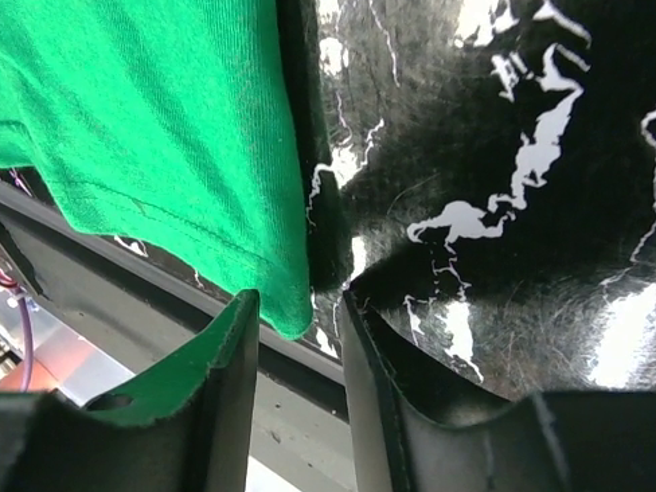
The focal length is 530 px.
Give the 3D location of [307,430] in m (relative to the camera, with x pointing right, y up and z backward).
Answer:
(-0.010, -0.084, -0.241)

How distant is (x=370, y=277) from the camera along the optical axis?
5.44 inches

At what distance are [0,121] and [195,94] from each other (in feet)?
0.404

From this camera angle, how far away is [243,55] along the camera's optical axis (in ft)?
0.333

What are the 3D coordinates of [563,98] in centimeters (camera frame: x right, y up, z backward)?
(3.5, 2.2, -7.9)

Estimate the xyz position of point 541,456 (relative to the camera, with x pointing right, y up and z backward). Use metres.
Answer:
(0.013, -0.013, -0.034)

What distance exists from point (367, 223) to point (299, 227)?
19 millimetres

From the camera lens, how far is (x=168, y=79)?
0.123 m

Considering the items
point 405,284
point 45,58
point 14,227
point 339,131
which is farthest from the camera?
point 14,227

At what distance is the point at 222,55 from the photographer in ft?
0.340

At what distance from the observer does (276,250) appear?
136 mm

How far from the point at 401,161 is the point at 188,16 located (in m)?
0.052

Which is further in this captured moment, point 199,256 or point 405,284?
point 199,256

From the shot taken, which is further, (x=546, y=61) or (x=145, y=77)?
(x=145, y=77)

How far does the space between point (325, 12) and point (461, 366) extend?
0.308 feet

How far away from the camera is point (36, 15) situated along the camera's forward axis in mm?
141

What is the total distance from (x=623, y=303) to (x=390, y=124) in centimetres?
5.4

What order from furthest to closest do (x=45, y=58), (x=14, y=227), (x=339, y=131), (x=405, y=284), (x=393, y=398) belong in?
(x=14, y=227) → (x=45, y=58) → (x=405, y=284) → (x=339, y=131) → (x=393, y=398)

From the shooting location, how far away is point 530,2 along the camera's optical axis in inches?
2.87

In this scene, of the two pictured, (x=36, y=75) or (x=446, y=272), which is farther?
(x=36, y=75)

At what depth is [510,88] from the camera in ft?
0.272

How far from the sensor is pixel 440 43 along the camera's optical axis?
0.278ft

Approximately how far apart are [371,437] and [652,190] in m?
0.058
